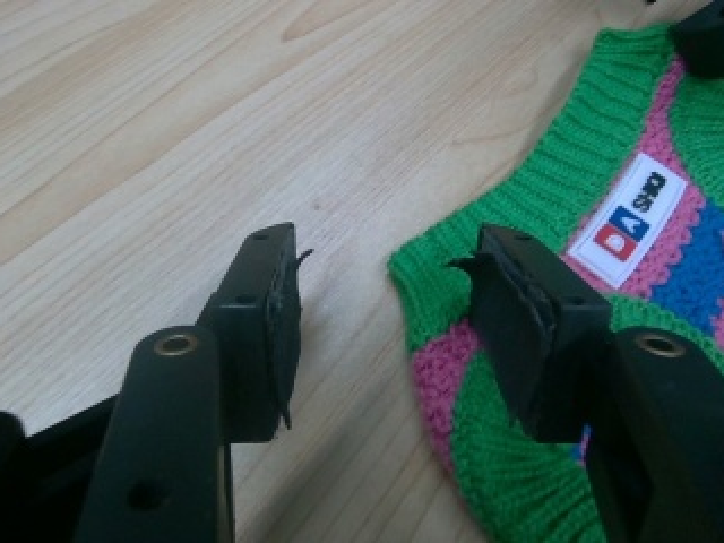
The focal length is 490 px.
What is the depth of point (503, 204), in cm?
12.7
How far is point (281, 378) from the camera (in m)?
0.082
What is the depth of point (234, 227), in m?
0.126
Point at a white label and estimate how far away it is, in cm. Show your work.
Position in the image: (618, 236)
Edge pixels: (605, 202), (655, 238)
Span in pixels = sqrt((655 - 605)^2 + (238 - 202)^2) = 62 px
Physical span ≈ 1.5 cm
Distance = focal length * physical span / span in pixels = 490 * 1.5 / 62 = 11.9 cm
